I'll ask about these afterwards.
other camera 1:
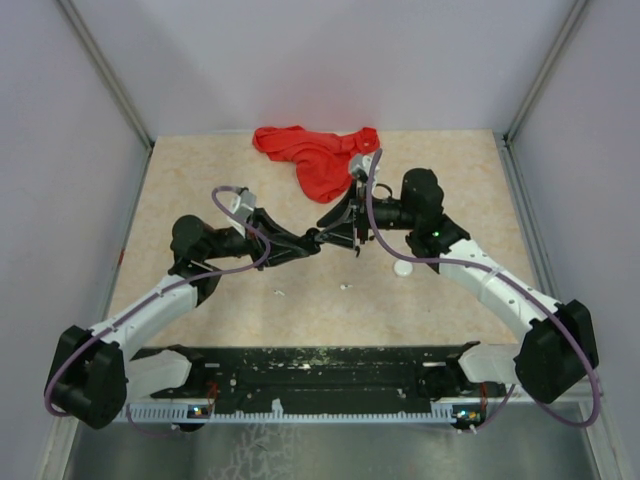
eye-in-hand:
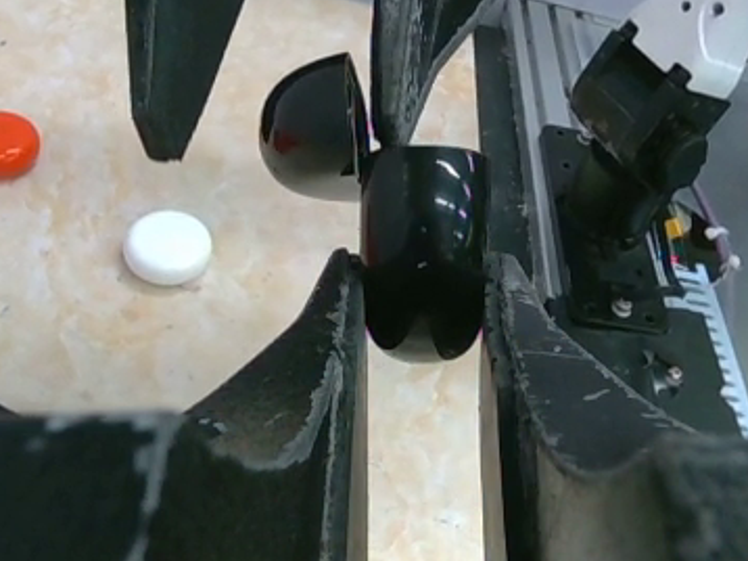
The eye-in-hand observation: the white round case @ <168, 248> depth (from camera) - 46.3 centimeters.
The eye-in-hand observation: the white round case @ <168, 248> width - 4.9 centimeters.
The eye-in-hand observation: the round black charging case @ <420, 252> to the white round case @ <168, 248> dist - 37.7 centimeters.
